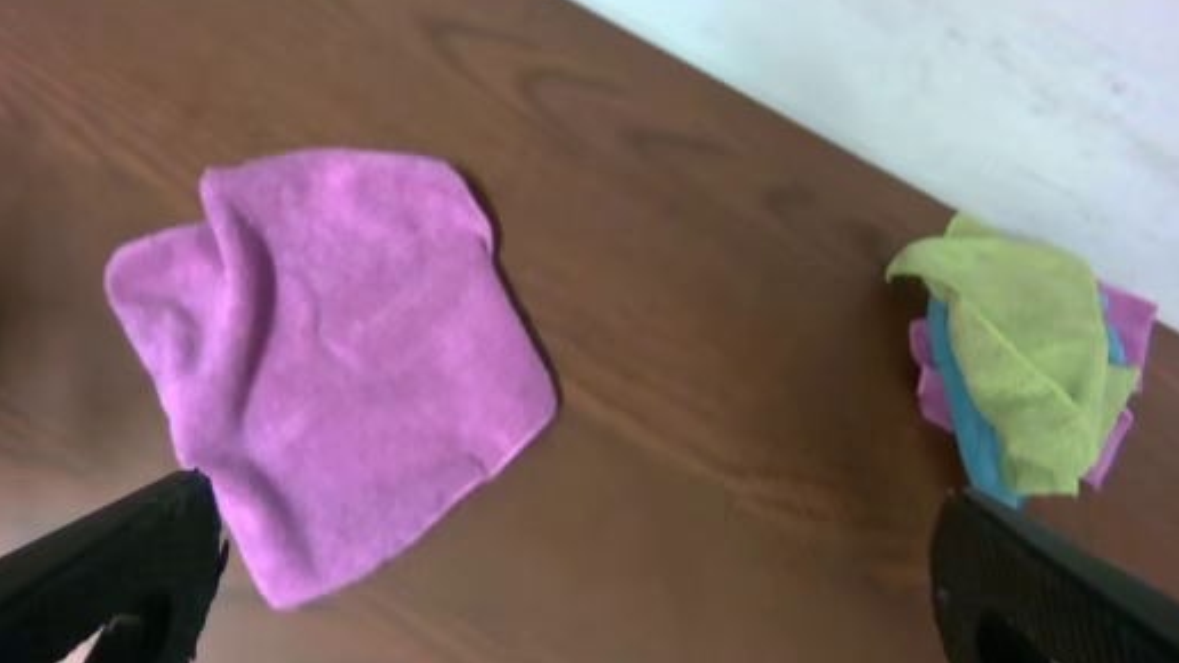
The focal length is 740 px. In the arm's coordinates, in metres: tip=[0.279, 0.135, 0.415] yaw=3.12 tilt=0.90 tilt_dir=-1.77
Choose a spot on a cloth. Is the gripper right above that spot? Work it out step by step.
Cloth: pixel (341, 357)
Going straight down, the gripper lands at: (431, 611)
Offset right in the picture: about -0.075 m
Offset up in the picture: about 0.159 m
Picture right, in the arm's axes = (cos(yaw), sin(yaw)) = (cos(3.12), sin(3.12)) = (-1.000, 0.022)
Picture up, in the arm's axes = (-sin(yaw), cos(yaw)) = (-0.022, -1.000)
Move = offset right * picture right + offset up * picture up = -0.075 * (-1.000, 0.022) + 0.159 * (-0.022, -1.000) = (0.072, -0.161) m
Target = tip + move = (0.279, 0.135) + (0.072, -0.161) = (0.351, -0.026) m
Distance to move = sqrt(0.072^2 + (-0.161)^2) = 0.176 m
Lined up (within 0.02 m)? 0.176 >= 0.02, so no
